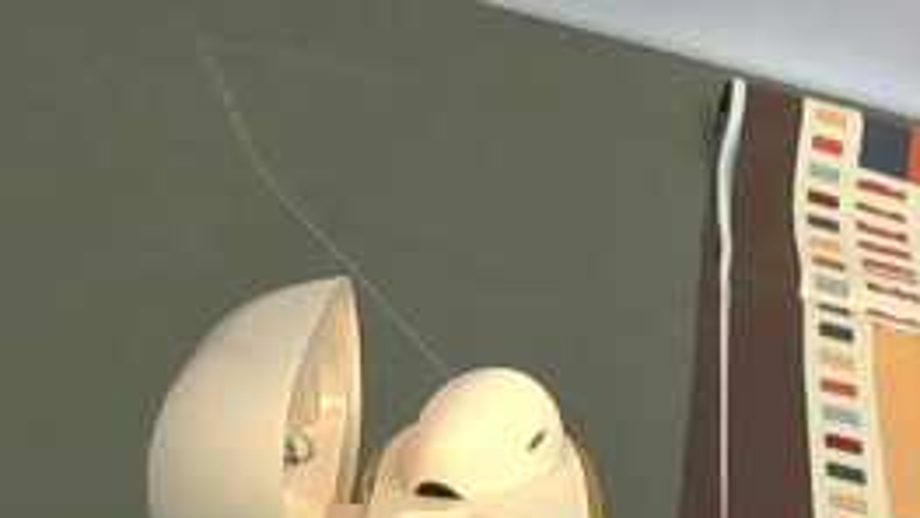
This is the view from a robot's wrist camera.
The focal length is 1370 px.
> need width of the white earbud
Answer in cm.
Approximately 1.6 cm.
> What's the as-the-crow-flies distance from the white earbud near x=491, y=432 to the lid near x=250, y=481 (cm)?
Roughly 2.9 cm.
